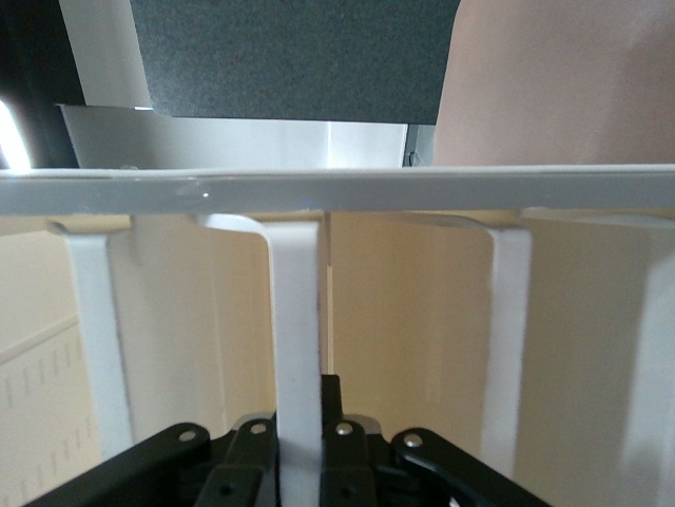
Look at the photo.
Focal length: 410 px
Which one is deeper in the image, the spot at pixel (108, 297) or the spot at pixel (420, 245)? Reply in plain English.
The spot at pixel (420, 245) is further away.

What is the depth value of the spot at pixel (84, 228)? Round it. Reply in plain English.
Close to 5 inches.

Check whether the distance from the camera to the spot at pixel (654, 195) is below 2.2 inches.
no

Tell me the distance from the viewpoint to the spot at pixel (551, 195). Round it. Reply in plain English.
Maybe 5 inches.

